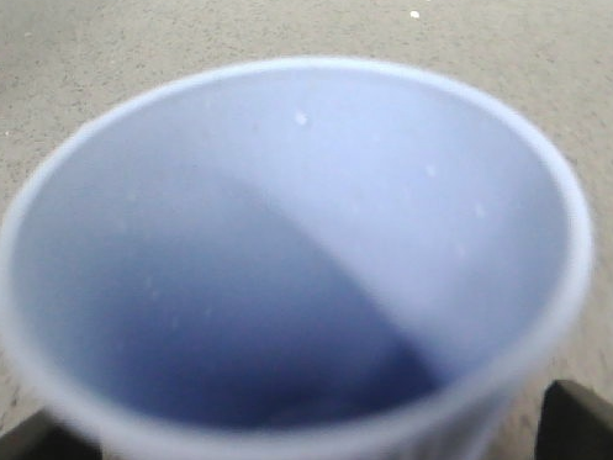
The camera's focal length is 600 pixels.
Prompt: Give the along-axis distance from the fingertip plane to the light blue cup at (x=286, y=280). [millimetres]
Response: 34 mm

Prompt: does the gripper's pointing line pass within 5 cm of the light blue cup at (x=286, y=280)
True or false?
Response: true

